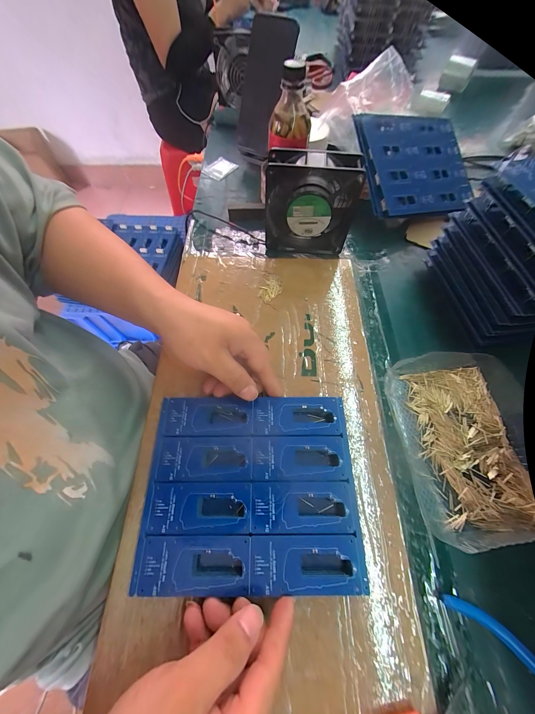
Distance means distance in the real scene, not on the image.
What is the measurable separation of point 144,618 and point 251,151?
0.648 meters

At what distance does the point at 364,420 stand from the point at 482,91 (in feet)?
2.853

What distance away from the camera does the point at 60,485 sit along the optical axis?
204 millimetres

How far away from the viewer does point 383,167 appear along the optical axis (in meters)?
0.363

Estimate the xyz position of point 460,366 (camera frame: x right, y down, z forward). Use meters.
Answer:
(0.233, 0.012, 0.296)

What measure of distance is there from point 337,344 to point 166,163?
4.000ft

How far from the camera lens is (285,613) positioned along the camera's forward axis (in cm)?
18.1

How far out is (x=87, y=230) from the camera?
0.268 metres

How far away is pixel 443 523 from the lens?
23.2cm

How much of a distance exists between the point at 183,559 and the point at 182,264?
36.1 centimetres

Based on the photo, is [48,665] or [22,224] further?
[48,665]

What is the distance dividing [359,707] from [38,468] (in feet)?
0.990

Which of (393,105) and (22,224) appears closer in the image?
(22,224)

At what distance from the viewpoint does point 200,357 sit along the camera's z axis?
8.61 inches

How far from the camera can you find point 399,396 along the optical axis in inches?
11.22

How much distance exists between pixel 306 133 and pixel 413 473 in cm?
45.6

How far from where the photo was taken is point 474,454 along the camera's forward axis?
0.842ft

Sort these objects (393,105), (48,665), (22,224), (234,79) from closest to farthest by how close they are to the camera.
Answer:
1. (22,224)
2. (48,665)
3. (393,105)
4. (234,79)

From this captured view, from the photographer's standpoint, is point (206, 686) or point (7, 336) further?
point (7, 336)

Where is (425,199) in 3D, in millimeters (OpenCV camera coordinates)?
(244, -243, 378)

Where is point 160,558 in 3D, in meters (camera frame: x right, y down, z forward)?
(-0.090, 0.168, 0.206)

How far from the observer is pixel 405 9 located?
518 mm

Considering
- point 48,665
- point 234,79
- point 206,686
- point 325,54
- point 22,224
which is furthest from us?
point 325,54
